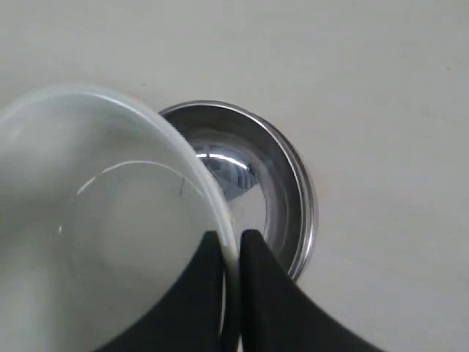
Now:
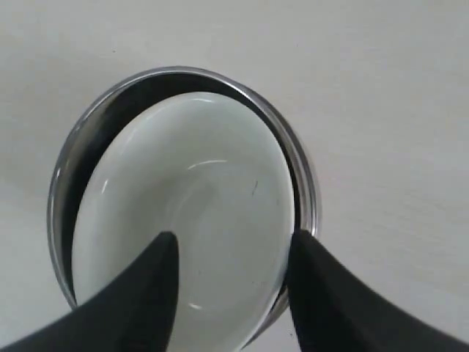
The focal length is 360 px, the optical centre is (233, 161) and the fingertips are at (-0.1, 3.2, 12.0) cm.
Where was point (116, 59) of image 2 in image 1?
[146, 90]
